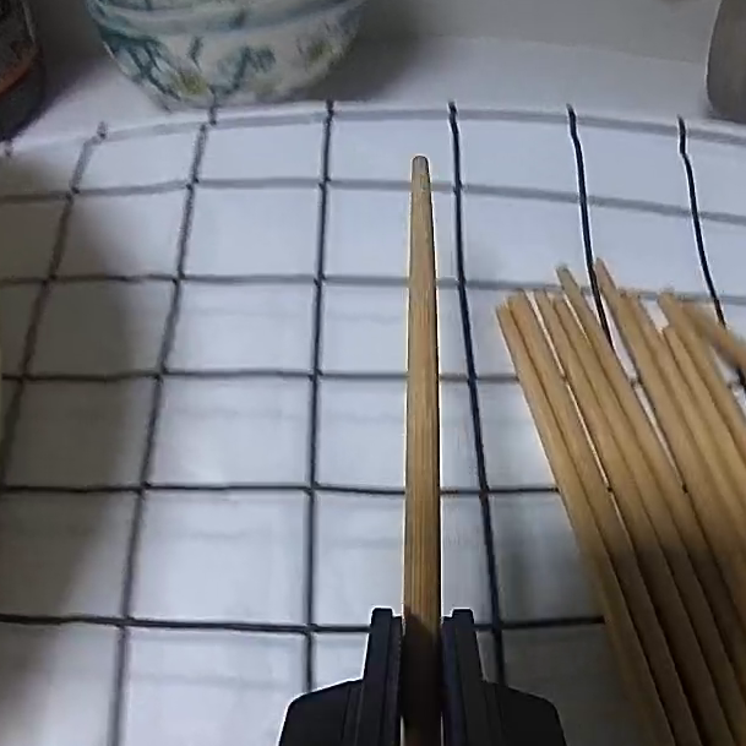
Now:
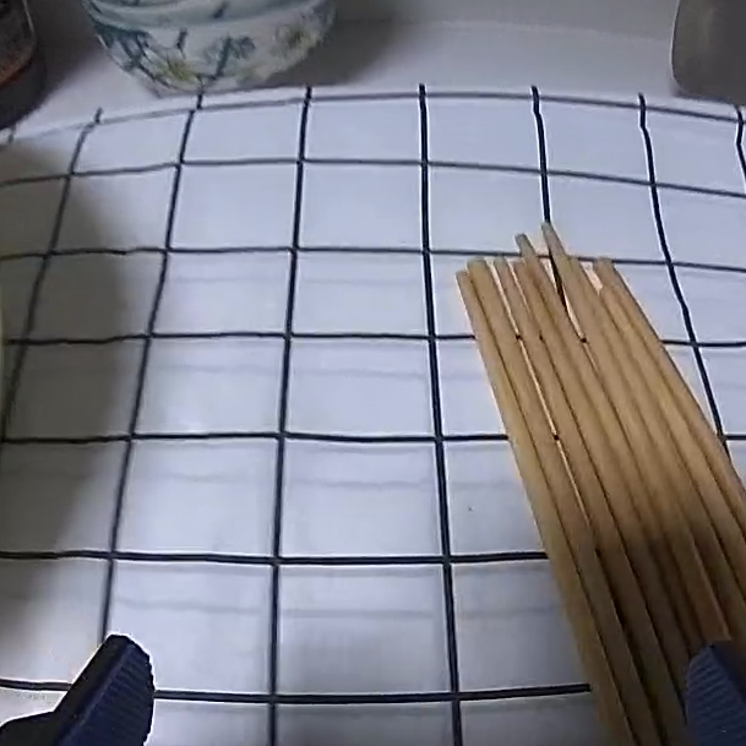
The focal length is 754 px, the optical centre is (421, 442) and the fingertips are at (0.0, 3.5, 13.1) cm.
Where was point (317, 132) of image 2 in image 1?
[342, 152]
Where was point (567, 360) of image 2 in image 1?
[617, 404]
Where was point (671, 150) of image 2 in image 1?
[712, 177]
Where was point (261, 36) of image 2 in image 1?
[281, 47]
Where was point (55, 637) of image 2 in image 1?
[62, 712]
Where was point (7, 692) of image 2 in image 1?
out of view
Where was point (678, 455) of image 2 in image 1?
[740, 505]
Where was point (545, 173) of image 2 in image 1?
[584, 200]
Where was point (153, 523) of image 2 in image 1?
[169, 585]
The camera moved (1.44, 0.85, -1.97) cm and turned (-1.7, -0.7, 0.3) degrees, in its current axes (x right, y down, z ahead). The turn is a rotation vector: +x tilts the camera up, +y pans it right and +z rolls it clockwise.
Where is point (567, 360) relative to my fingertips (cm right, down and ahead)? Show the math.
Match in image 1: (617, 404)
Lens distortion: small
Without the rotation = (617, 404) rotated by (1.7, 0.7, -0.3) degrees = (627, 380)
Parallax in x = 627 − 567 = 60 px
Pixels from centre = 627 − 421 = 206 px
Depth = (focal length × move right − pixels from centre × move ahead) ÷ parallax = (754 × 1.44 − 206 × (-1.97)) ÷ 60 = (1085.76 − (-405.82)) ÷ 60 = 1491.58 ÷ 60 = 24.9 cm
Right of the camera = (x − centre x) × depth ÷ focal length = (567 − 421) × 24.9 ÷ 754 = 4.8 cm
Down from the camera = (y − centre y) × depth ÷ focal length = (360 − 442) × 24.9 ÷ 754 = -2.7 cm
Offset = (right, down, depth) − fingertips = (4.8, -2.7, 24.9) − (0.0, 3.5, 13.1) = (4.8, -6.2, 11.8) cm
Between the fingers? no
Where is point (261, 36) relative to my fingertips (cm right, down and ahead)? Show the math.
Match in image 1: (281, 47)
Lens distortion: too large to triangulate
Depth by eye ≈ 26.2 cm
Right of the camera ≈ -6.3 cm
Down from the camera ≈ -16.1 cm
Offset = (right, down, depth) − fingertips = (-6.3, -16.1, 26.2) − (0.0, 3.5, 13.1) = (-6.3, -19.6, 13.1) cm
Between the fingers? no
